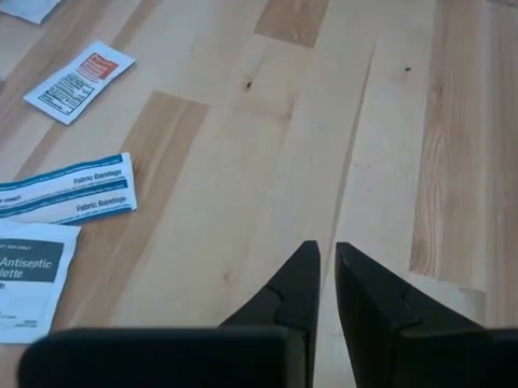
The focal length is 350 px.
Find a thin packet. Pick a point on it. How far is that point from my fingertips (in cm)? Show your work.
Where the fingertips would meet: at (327, 255), depth ≈ 10.9 cm
Thin packet: at (64, 95), depth ≈ 21.5 cm
Ahead = object depth - fingertip depth = 21.5 - 10.9 = 10.6 cm
Right of the fingertips ≈ -15.2 cm
Down from the fingertips ≈ -8.1 cm
Straight-line distance = sqrt(ahead^2 + right^2 + down^2) = sqrt(10.6^2 + (-15.2)^2 + (-8.1)^2) = 20.2 cm
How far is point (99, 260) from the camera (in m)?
0.174
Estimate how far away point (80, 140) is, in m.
0.202
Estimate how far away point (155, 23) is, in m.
0.251
